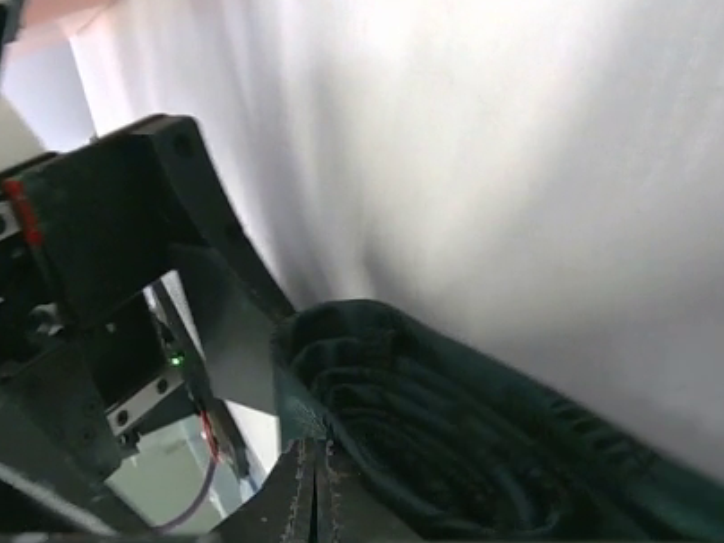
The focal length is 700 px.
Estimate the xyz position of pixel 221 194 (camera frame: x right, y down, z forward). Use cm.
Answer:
(-4.8, -2.6, 23.8)

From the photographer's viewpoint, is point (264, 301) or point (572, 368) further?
point (264, 301)

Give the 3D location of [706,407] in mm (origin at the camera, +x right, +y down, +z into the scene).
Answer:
(48, 19, 98)

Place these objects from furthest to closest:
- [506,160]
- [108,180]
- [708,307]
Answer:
[108,180]
[506,160]
[708,307]

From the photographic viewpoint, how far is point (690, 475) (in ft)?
0.338

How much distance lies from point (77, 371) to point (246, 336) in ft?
0.184

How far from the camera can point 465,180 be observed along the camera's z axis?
0.134 metres

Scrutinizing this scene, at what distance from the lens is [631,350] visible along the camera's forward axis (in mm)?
108

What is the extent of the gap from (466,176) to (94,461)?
0.160m

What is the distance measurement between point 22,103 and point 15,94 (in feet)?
0.043

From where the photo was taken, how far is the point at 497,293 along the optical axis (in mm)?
137

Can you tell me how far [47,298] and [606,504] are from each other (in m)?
0.175

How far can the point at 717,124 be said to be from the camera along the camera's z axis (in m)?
0.083

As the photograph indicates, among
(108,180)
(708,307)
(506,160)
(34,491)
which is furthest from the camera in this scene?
(108,180)

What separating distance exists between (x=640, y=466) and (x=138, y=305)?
0.623 ft

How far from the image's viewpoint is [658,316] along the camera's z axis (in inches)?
3.97

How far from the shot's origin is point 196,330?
25.3cm

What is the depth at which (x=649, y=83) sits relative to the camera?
0.090 metres

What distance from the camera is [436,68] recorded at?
0.130m

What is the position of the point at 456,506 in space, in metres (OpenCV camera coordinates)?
(0.019, 0.048, 0.141)

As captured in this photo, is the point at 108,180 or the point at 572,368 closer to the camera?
the point at 572,368

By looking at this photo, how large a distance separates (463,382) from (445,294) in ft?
0.065

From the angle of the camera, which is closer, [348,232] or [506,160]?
[506,160]
